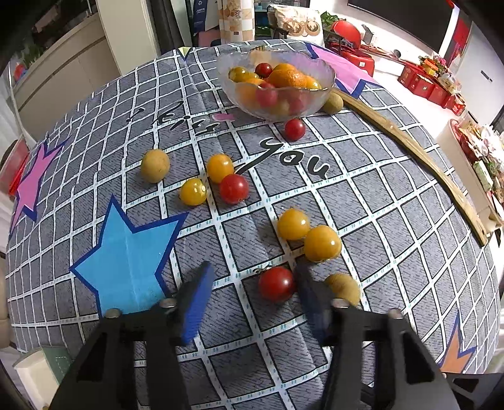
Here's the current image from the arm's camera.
Query: Is the red cherry tomato at (276, 284) more than 35 millimetres wide from edge to edge?
Result: Nope
Query: The spot occupied by the brown longan at (344, 288) is where the red cherry tomato at (276, 284) needs to end up; what move in the camera's left/right, up/down and forward/back directions gets it there? Use millimetres. Use signs: + is left and down and forward.
Result: -39, 3, -7
